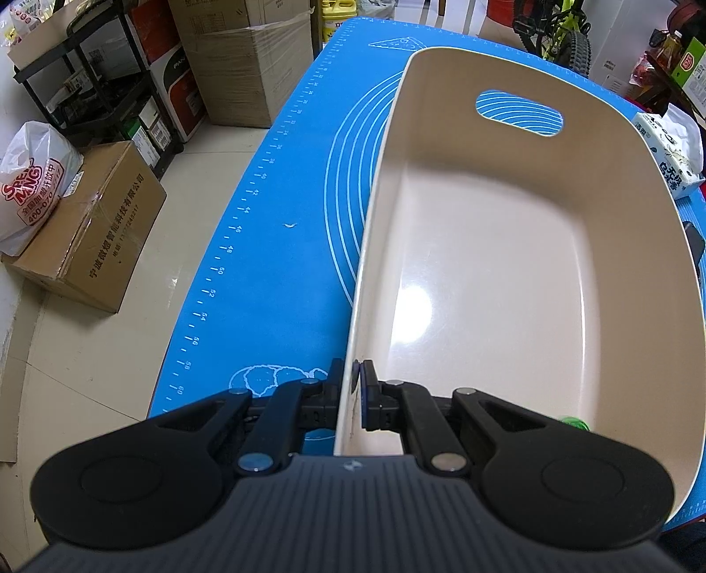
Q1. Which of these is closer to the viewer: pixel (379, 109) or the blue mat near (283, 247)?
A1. blue mat near (283, 247)

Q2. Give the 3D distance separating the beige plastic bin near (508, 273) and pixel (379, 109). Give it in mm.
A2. 225

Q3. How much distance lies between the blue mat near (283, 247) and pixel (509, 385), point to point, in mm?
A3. 206

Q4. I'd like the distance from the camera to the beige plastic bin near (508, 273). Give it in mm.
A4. 253

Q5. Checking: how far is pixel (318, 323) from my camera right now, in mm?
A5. 235

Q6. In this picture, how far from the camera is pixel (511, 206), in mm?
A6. 279

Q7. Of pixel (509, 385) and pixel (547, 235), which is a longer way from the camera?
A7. pixel (547, 235)

